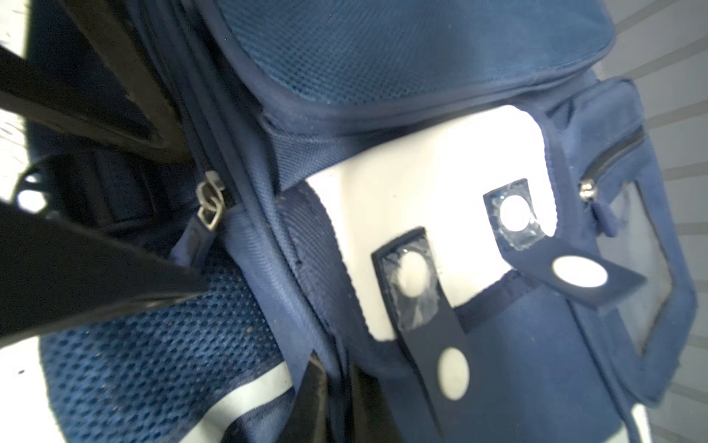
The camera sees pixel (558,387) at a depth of 10.9 centimeters.
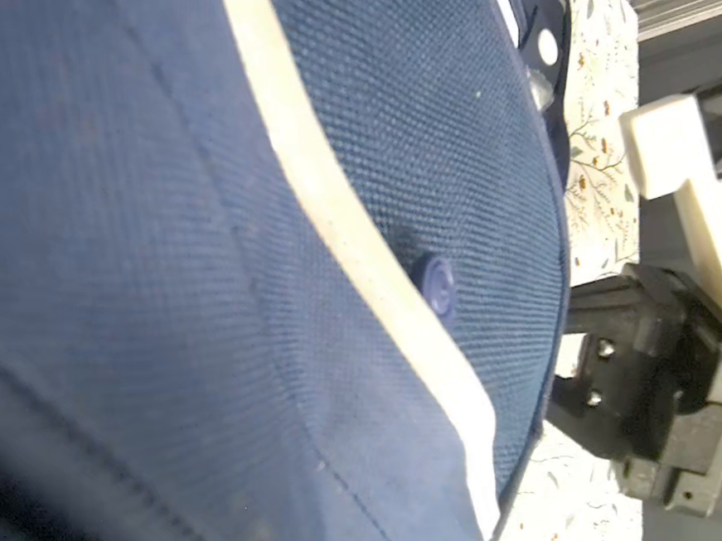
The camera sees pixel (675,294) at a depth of 24.7 centimeters.
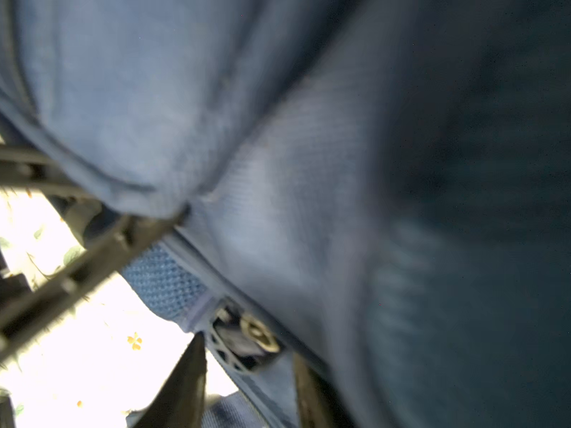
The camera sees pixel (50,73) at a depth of 4.7 centimeters.
